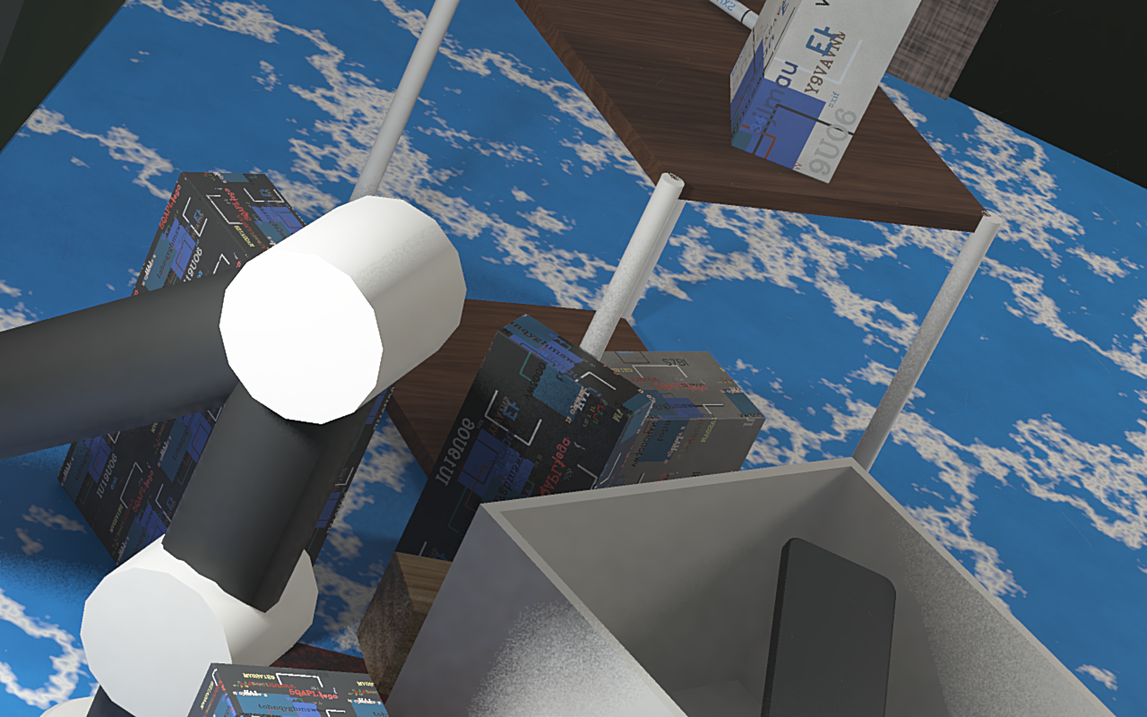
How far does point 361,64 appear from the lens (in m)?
2.715

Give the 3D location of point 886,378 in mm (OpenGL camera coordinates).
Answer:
(228, -15, -2630)

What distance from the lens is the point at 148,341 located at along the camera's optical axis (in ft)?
5.745

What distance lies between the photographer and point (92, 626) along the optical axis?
1.778 metres

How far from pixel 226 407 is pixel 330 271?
4.71 inches

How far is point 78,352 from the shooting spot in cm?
178.1

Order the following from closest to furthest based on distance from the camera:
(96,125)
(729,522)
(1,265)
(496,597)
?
(496,597) < (729,522) < (1,265) < (96,125)

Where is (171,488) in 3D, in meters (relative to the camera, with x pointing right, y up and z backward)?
(-0.224, -0.072, -2.009)

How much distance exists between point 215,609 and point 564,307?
0.782 m

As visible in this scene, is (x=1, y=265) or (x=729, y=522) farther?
(x=1, y=265)

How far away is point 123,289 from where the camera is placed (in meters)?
2.308

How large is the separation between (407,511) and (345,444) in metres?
0.497

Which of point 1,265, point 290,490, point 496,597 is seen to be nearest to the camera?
point 290,490

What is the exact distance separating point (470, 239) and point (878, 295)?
359mm

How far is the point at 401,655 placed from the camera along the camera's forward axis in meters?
2.037

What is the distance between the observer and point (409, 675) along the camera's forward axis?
1.980 m

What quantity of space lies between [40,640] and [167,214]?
24.6cm

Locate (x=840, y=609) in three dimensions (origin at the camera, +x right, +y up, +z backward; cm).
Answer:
(15.1, -14.2, -204.3)

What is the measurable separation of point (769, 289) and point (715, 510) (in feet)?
2.058

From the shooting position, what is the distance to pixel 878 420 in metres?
2.270

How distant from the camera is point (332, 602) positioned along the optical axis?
211.0cm

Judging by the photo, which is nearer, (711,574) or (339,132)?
(711,574)

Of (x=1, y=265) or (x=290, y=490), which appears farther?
(x=1, y=265)
